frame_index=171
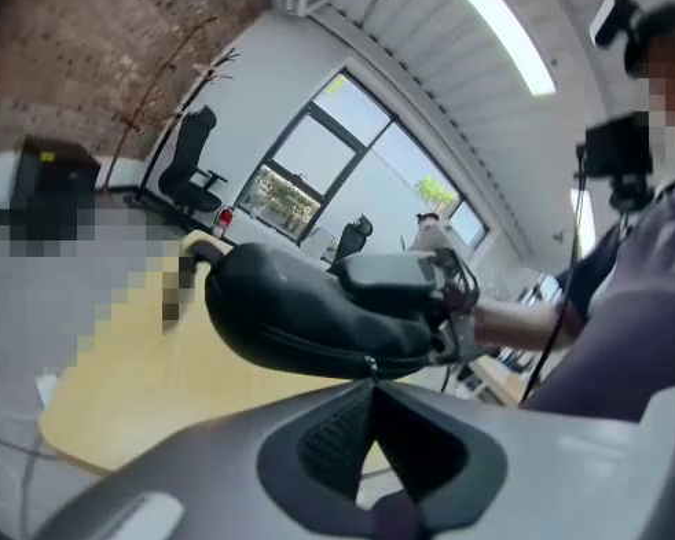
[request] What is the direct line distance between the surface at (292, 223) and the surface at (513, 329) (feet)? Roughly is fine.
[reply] 8 ft
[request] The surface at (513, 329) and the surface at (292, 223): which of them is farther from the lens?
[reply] The surface at (292, 223)
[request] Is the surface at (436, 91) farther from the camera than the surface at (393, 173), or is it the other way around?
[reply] The surface at (393, 173)
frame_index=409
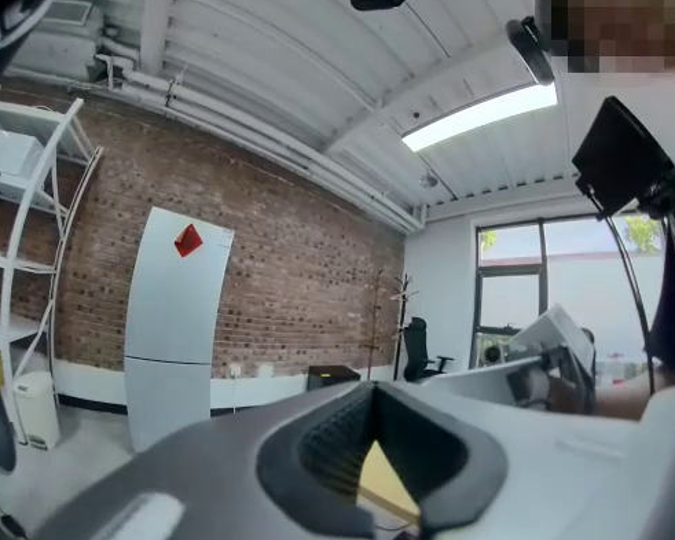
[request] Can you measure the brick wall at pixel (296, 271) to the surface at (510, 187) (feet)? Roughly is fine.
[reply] 9 ft
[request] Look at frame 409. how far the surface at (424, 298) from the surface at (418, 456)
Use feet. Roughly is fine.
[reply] 10 ft
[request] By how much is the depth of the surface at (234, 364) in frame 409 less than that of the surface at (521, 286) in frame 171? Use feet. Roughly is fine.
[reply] 4 ft
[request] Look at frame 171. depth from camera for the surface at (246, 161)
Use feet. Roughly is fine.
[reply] 7 ft
